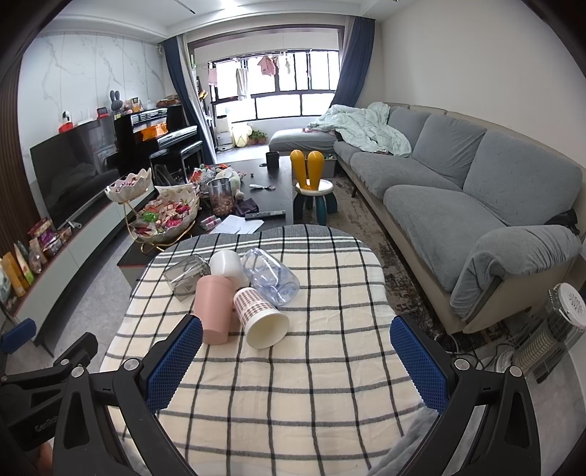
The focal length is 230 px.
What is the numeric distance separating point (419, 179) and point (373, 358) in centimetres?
122.2

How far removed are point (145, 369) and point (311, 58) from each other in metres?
5.050

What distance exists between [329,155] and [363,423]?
2435mm

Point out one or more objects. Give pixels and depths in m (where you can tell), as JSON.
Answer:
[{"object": "clear bluish bottle-like cup", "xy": [271, 276]}, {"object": "smoky square glass", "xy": [185, 276]}, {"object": "pink cup", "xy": [211, 311], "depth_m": 0.334}, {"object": "white cup", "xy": [227, 266], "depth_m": 0.417}, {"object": "grey sofa", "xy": [458, 190]}, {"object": "houndstooth paper cup", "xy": [260, 317], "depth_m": 0.309}]

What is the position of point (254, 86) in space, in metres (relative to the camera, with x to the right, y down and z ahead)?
(-0.846, -3.352, 3.616)

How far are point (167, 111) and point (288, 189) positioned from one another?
2785 millimetres

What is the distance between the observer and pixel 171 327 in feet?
1.207

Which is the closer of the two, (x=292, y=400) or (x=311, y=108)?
(x=292, y=400)

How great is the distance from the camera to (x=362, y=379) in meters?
0.286

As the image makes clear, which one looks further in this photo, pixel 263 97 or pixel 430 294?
pixel 263 97

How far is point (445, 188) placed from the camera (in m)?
1.139

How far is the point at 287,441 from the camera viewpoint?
0.715 feet

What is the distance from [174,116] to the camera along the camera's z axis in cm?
256.9

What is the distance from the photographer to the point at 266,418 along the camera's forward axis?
0.246 meters

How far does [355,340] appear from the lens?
34.1 centimetres

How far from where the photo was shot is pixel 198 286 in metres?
0.371

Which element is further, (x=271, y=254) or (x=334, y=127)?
(x=334, y=127)

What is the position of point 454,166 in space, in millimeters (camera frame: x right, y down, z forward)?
(1082, -584, 1184)
